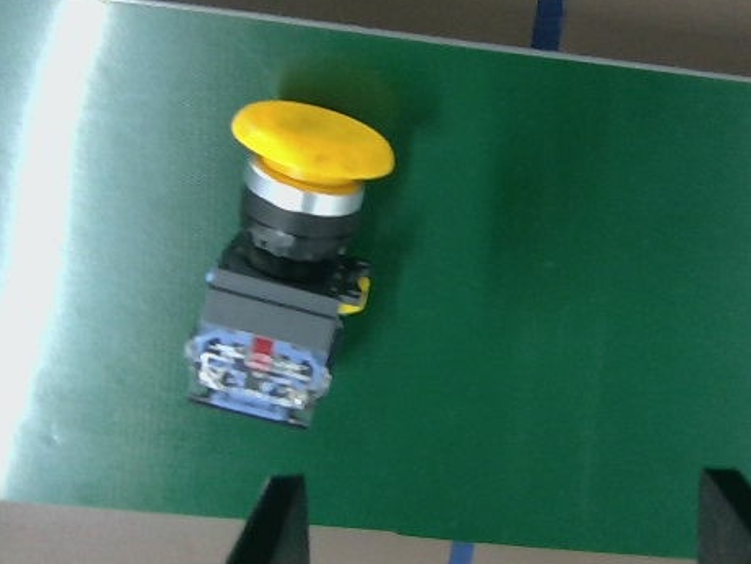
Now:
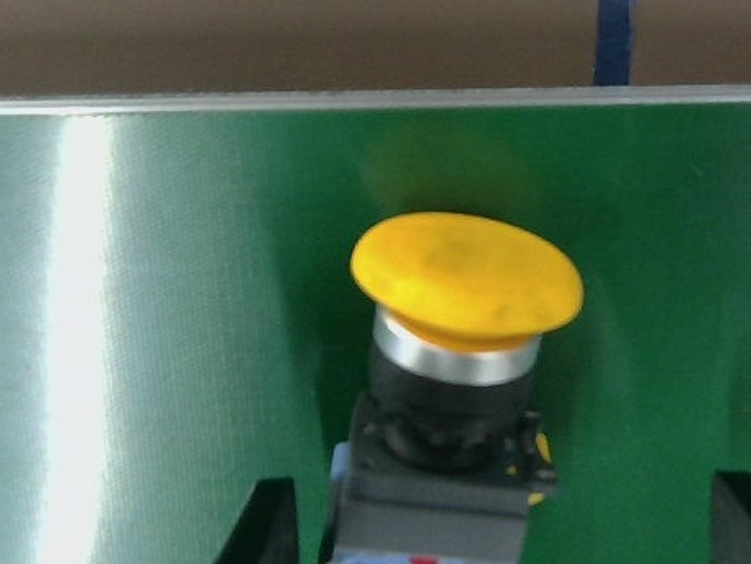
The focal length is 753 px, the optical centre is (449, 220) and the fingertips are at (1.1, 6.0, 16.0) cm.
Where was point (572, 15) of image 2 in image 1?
out of view
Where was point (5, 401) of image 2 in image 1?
out of view
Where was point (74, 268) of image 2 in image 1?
[49, 110]
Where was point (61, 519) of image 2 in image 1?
[13, 298]
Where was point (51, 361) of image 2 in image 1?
[18, 176]
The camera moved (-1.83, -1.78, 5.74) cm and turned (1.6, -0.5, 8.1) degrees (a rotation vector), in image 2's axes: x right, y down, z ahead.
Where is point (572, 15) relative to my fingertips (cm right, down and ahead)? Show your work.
Same point in image 1: out of view, so can't triangulate
Estimated depth ≈ 20.4 cm
Right of the camera = (x - centre x) × depth / focal length = (572 - 449) × 20.4 / 753 = 3.3 cm
Down from the camera = (y - centre y) × depth / focal length = (15 - 220) × 20.4 / 753 = -5.6 cm
Offset = (right, down, depth) - fingertips = (3.3, -5.6, 20.4) - (1.1, 6.0, 16.0) = (2.2, -11.6, 4.4) cm
If I closed now, would that point be between the fingertips? no
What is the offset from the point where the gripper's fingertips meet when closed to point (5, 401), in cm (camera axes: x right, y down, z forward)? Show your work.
Same point in image 1: out of view, so can't triangulate
Estimated depth ≈ 15.1 cm
Right of the camera = (x - centre x) × depth / focal length = (5 - 449) × 15.1 / 753 = -8.9 cm
Down from the camera = (y - centre y) × depth / focal length = (401 - 220) × 15.1 / 753 = 3.6 cm
Offset = (right, down, depth) - fingertips = (-8.9, 3.6, 15.1) - (1.1, 6.0, 16.0) = (-10.0, -2.4, -0.9) cm
If I closed now, would that point be between the fingertips? no
